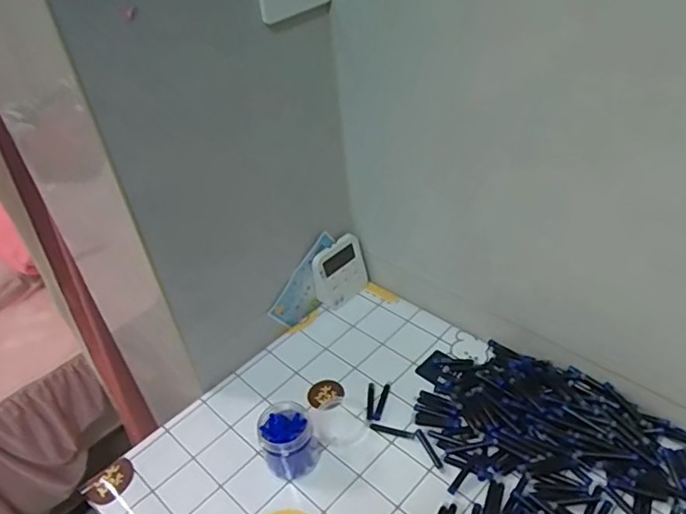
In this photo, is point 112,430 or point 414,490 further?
point 112,430

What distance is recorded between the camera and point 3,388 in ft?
3.451

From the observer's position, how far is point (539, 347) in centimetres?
61.5

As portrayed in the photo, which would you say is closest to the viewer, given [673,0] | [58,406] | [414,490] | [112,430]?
[673,0]

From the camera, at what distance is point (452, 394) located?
598 millimetres

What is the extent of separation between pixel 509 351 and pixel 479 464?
0.154 m

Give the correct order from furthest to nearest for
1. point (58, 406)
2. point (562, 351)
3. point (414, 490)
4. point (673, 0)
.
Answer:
point (58, 406) > point (562, 351) > point (414, 490) > point (673, 0)

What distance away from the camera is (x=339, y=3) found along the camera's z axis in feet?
1.906

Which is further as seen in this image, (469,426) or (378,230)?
(378,230)

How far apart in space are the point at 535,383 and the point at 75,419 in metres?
0.849

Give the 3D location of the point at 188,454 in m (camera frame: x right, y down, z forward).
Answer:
(-0.158, 0.201, 0.570)

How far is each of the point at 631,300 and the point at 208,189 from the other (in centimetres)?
41.7

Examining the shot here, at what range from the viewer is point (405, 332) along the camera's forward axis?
0.689 meters

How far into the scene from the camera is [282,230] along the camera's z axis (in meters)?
0.688

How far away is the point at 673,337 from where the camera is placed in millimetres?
502

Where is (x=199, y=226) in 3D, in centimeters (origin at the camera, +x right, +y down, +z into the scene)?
(-15.2, -3.2, 59.6)

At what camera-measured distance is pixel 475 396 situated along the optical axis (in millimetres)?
587

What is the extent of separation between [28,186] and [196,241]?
32.0 centimetres

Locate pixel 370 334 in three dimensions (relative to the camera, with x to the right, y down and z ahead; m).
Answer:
(0.034, 0.096, 0.693)

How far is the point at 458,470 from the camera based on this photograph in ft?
1.755

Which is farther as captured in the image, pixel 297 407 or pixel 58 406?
pixel 58 406

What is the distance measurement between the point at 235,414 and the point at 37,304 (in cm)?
73.9

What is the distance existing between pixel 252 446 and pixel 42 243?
20.33 inches
